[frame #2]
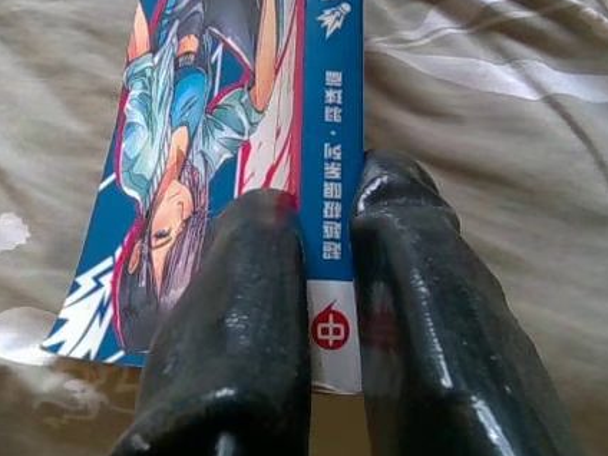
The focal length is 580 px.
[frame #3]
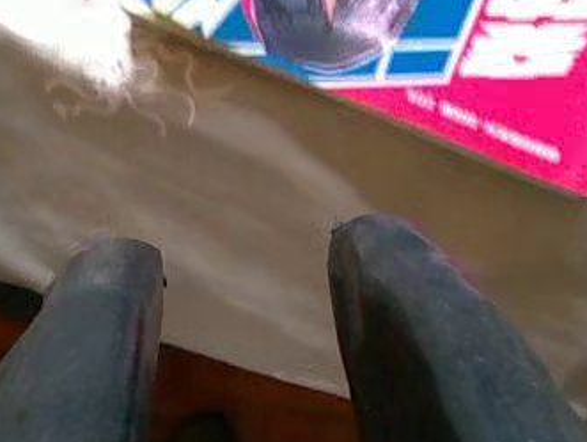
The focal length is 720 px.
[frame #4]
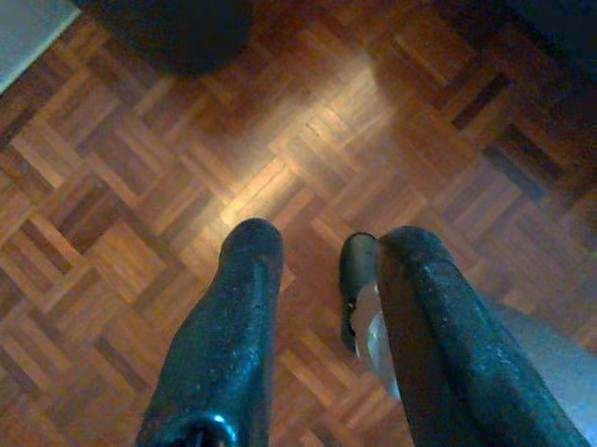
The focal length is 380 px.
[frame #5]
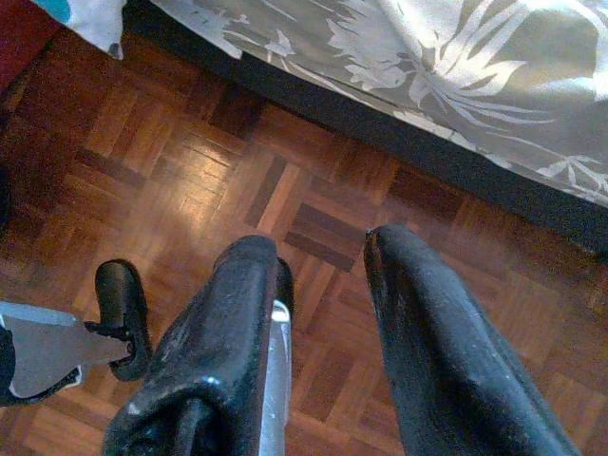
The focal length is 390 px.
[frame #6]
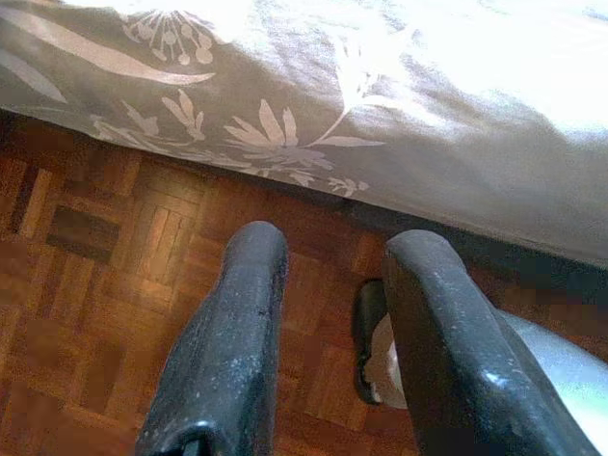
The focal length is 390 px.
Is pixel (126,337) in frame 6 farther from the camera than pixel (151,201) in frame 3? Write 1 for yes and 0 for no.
1
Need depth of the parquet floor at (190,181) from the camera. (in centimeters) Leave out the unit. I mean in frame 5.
66.7
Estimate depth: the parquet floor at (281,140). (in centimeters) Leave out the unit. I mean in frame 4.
66.3
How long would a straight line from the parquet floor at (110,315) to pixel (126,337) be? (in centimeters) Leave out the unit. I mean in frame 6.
4.8
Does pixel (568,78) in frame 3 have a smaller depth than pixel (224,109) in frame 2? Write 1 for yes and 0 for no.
0
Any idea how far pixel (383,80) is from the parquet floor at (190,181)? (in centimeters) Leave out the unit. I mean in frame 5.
41.2
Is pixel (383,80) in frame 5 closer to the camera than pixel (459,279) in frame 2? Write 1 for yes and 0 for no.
0
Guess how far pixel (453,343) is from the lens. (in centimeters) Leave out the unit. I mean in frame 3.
6.8
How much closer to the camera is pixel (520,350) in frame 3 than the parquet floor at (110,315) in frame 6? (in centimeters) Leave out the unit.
63.0
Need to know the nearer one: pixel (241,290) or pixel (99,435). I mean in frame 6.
pixel (241,290)
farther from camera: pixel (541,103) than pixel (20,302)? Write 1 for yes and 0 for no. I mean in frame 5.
0
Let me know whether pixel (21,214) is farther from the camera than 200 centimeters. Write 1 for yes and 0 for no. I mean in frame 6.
0
